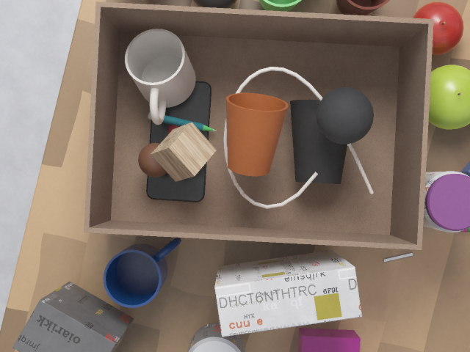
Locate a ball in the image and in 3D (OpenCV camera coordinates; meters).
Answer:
(344,115), at (0.124, -0.069, 0.966)

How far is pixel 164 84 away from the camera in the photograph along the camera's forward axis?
1.026m

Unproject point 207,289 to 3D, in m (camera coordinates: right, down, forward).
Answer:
(-0.036, 0.150, 1.125)

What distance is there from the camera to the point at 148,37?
1.054m

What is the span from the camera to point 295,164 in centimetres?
107.5

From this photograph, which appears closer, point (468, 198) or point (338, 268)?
point (338, 268)

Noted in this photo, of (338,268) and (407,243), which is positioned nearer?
(338,268)

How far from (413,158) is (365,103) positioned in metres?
0.090

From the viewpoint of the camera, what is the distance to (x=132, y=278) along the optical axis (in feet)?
3.679

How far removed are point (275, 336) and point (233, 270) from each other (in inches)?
5.46

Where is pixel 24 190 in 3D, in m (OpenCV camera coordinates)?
(-0.434, 0.030, 1.759)

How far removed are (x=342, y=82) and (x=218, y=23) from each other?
202 mm

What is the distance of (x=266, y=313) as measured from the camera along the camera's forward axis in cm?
91.0

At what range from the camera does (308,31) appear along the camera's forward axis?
1042 mm

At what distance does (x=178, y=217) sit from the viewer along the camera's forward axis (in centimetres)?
112.3

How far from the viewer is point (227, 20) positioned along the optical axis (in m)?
0.997

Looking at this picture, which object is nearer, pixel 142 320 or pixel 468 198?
pixel 468 198

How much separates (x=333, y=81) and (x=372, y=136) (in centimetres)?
8.9
